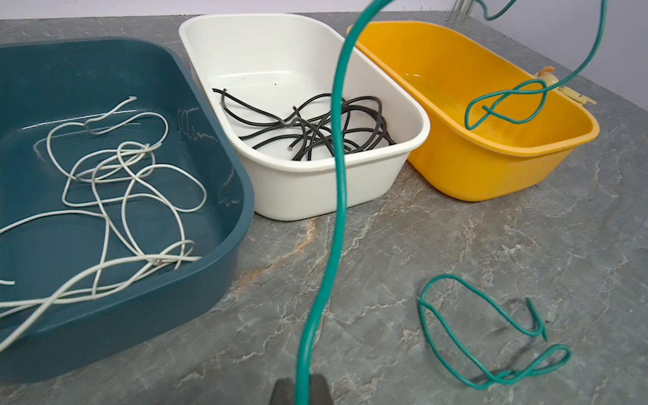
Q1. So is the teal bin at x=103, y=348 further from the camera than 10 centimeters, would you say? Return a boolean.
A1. true

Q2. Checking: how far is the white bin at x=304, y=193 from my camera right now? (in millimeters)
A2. 226 millimeters

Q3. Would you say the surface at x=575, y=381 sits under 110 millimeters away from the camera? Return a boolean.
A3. false

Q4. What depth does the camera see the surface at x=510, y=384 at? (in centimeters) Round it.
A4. 20 centimeters

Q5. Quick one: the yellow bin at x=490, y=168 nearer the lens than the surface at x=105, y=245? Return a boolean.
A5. false

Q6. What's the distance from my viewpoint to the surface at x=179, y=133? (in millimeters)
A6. 285 millimeters

